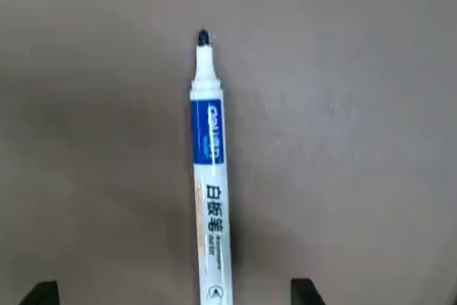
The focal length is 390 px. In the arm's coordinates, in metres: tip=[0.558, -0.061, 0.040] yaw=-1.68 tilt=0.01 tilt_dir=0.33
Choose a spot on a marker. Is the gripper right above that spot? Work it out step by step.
Marker: at (210, 193)
Going straight down, the gripper lands at: (182, 252)
Error right in the image ≈ 0.014 m
Error up in the image ≈ 0.031 m
Image right, in the arm's axes = (cos(yaw), sin(yaw)) = (cos(-1.68), sin(-1.68)) = (-0.109, -0.994)
Image up, in the arm's axes = (-sin(yaw), cos(yaw)) = (0.994, -0.109)
Move = error right * image right + error up * image up = 0.014 * (-0.109, -0.994) + 0.031 * (0.994, -0.109) = (0.029, -0.017) m
Goal = tip + move = (0.558, -0.061) + (0.029, -0.017) = (0.587, -0.078) m
Distance to move = sqrt(0.029^2 + (-0.017)^2) = 0.034 m
Lined up (within 0.02 m)? 0.034 >= 0.02, so no
